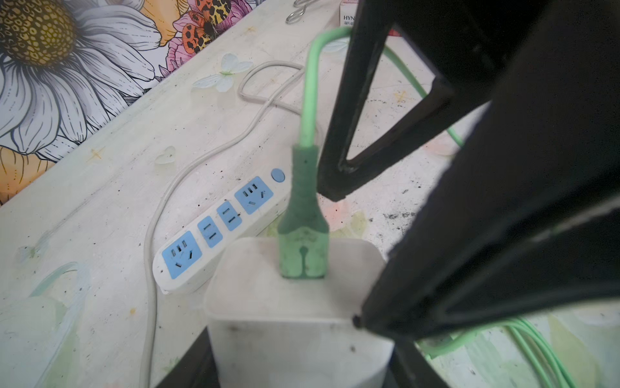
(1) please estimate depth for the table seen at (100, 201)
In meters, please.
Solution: 0.311 m
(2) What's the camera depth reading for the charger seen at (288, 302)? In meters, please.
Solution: 0.059 m
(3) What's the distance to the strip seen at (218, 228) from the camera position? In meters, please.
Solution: 0.233 m
